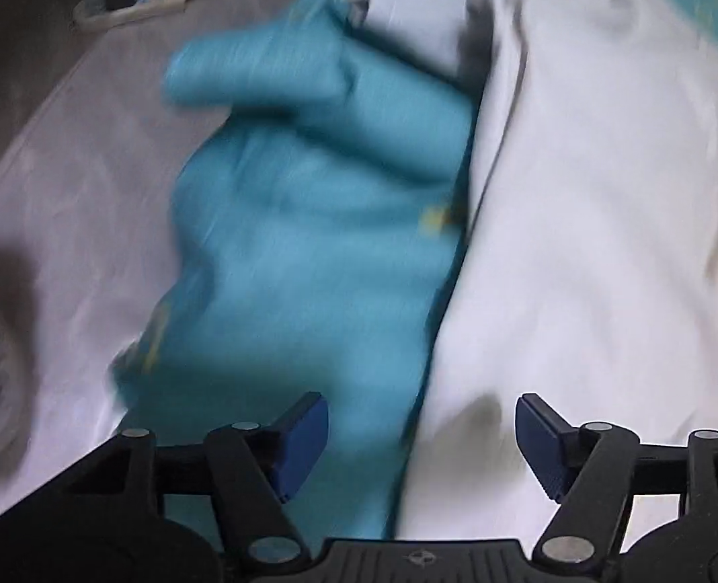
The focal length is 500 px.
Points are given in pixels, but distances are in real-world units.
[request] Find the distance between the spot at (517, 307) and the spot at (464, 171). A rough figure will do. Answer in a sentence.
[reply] Going straight from the spot at (517, 307) to the spot at (464, 171) covers 3 in.
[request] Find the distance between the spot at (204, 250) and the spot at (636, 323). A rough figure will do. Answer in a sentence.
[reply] Going straight from the spot at (204, 250) to the spot at (636, 323) covers 8 in.
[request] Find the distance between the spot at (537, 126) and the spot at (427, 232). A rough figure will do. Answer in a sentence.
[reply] Going straight from the spot at (537, 126) to the spot at (427, 232) covers 3 in.
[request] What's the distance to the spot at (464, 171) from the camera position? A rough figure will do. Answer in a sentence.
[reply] The camera sees the spot at (464, 171) at a depth of 9 in.
